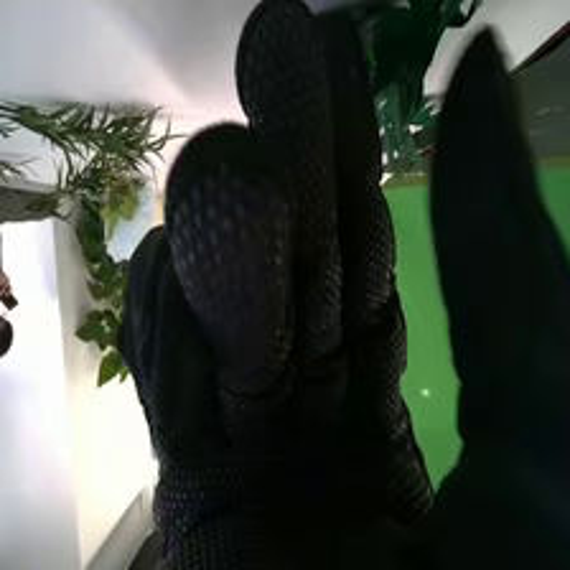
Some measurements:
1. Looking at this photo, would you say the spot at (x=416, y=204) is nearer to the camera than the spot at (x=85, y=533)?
Yes.
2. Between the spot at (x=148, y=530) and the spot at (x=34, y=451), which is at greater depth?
The more distant is the spot at (x=148, y=530).
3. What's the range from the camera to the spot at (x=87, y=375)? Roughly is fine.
Its depth is about 9 ft.
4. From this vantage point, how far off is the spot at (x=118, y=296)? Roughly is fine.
About 9 ft from the camera.
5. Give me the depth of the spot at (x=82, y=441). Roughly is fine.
Roughly 8 ft.
